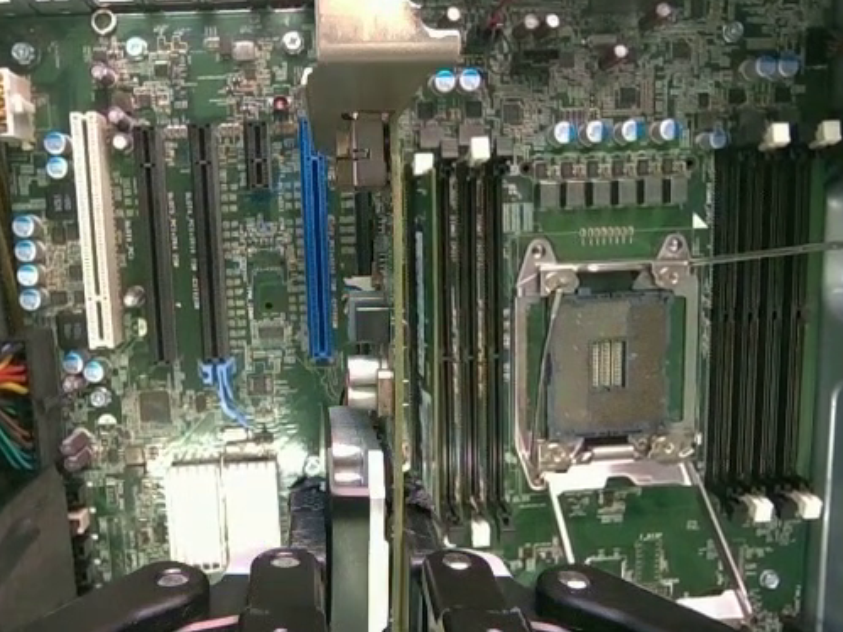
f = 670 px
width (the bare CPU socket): 0.050 meters
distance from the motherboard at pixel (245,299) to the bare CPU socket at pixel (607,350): 0.147 meters
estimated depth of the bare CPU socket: 0.268 meters
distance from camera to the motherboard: 0.260 meters
